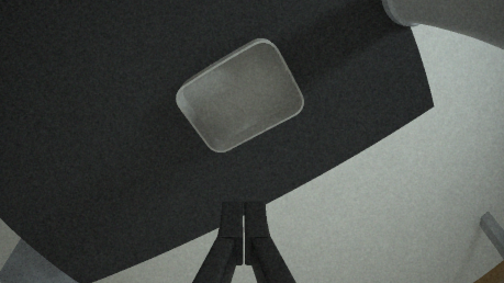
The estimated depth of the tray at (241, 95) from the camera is 391 mm.
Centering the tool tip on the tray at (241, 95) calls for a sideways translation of 3 mm left.
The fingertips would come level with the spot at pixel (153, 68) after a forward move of 286 mm.
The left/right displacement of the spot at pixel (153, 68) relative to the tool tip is 140 mm left.
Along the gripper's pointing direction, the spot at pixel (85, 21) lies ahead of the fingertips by 289 mm.
